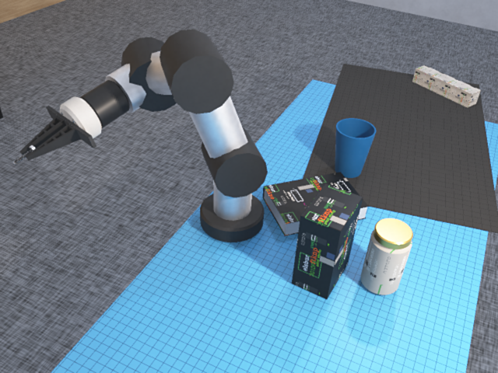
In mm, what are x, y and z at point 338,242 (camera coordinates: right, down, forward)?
(132, 82, 752)

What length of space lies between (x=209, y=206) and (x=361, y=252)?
11.41 inches

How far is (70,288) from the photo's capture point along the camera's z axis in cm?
160.3

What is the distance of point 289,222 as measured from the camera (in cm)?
92.8

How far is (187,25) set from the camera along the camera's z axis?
342.7cm

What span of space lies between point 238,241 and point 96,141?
1527 mm

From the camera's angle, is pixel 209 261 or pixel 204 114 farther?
pixel 209 261

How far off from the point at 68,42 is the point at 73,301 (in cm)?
207.1

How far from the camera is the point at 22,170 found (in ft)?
6.821

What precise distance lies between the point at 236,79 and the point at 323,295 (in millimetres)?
2132

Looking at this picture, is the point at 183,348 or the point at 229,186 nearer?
the point at 183,348

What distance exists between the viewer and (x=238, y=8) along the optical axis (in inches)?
146.57

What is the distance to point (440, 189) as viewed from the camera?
1075mm

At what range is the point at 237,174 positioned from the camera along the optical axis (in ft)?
2.760

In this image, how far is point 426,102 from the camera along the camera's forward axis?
1385 millimetres

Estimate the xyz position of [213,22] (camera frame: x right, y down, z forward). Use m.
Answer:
(-0.242, -1.127, 3.491)

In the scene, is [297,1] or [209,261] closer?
[209,261]
